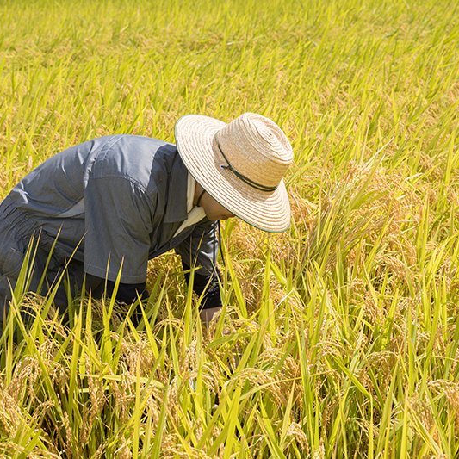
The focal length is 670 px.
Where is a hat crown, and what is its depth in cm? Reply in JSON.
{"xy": [255, 150], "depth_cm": 158.0}
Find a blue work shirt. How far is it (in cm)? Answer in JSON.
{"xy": [112, 207], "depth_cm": 158.7}
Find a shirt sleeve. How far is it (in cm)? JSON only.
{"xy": [117, 229], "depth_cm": 158.5}
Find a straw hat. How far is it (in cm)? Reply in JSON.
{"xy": [239, 165], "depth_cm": 160.5}
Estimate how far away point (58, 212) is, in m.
1.73
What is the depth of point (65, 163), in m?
1.71
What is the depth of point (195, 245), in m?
1.91
